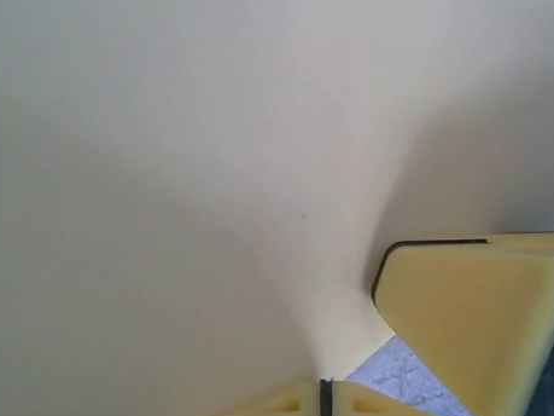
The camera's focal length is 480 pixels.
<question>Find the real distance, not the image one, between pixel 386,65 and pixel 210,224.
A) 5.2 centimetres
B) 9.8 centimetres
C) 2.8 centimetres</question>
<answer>A</answer>
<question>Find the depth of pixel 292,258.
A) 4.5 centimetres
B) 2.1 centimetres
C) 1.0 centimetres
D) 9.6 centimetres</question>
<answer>D</answer>
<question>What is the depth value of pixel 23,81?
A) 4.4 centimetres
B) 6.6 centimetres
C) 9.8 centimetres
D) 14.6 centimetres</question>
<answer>B</answer>
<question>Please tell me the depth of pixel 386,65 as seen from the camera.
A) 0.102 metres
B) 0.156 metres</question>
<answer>A</answer>
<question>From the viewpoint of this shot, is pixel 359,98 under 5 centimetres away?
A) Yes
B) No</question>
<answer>B</answer>
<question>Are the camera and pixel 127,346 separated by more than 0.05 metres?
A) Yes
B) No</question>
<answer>A</answer>
